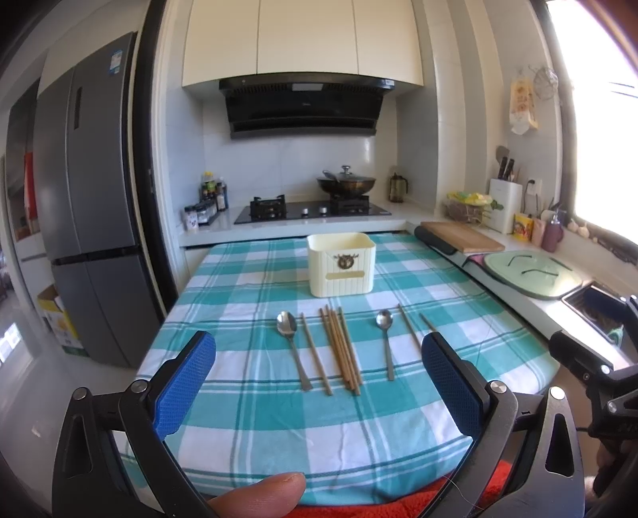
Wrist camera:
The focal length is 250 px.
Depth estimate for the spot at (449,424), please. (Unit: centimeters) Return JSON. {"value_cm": 26.1}
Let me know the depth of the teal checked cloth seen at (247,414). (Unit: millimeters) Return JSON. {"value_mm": 303}
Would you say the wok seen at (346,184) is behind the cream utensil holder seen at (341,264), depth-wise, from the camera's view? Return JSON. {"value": true}
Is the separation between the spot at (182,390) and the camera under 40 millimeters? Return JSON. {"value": false}
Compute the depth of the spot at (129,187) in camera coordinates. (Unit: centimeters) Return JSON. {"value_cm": 76.5}
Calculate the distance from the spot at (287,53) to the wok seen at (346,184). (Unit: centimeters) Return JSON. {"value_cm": 74.8}
